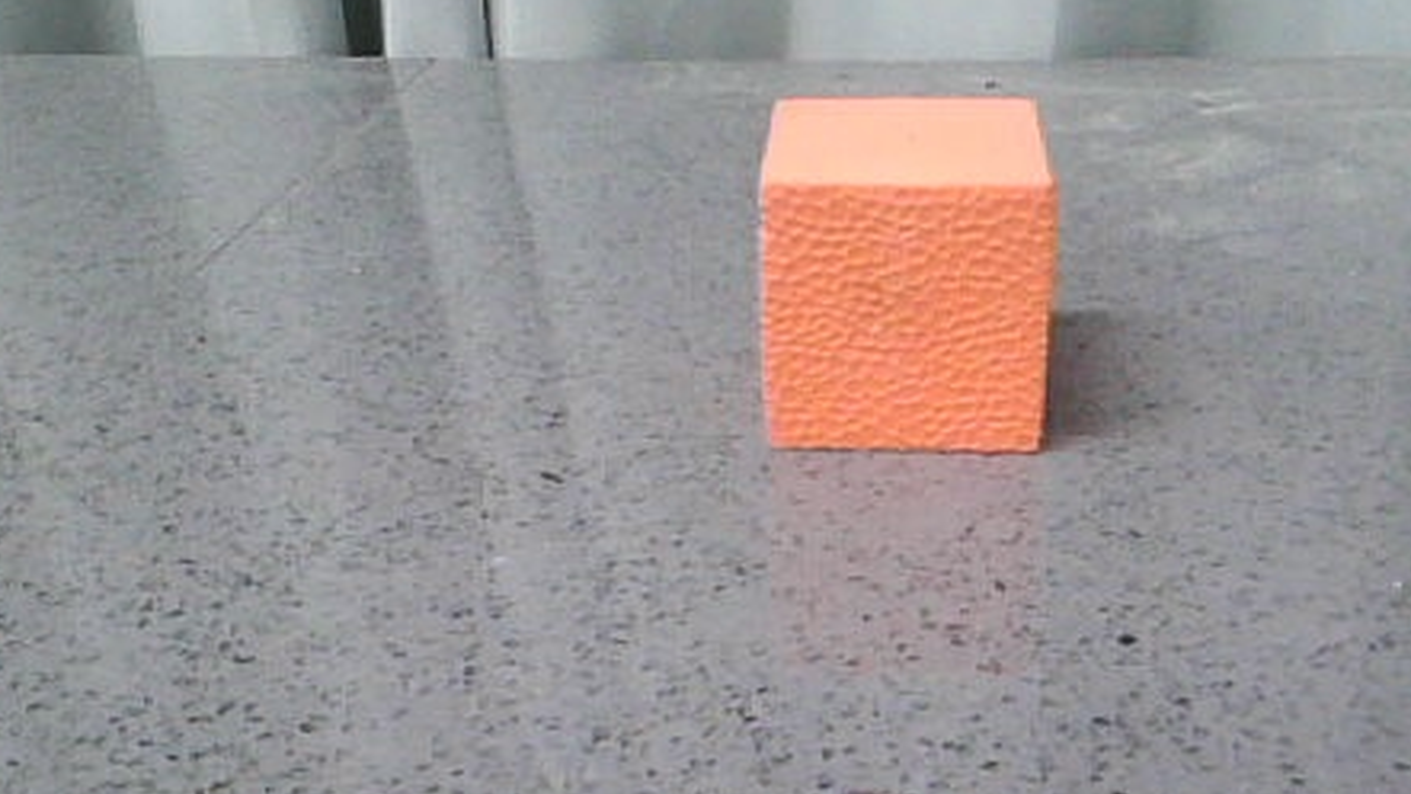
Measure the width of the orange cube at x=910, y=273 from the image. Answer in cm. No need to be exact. 6
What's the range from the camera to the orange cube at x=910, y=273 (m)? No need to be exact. 0.32
